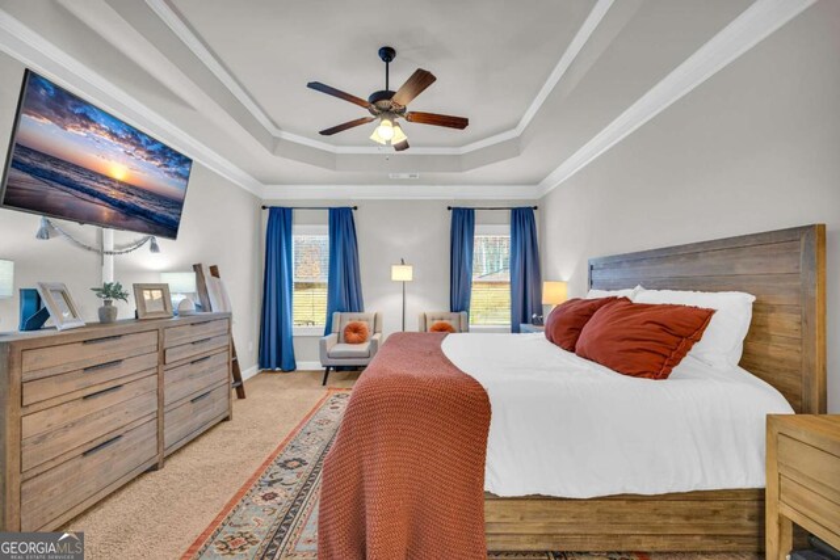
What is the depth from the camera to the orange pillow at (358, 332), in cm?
475.0
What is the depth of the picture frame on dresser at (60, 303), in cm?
201.6
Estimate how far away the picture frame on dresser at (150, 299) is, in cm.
264.1
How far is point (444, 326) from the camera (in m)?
4.77
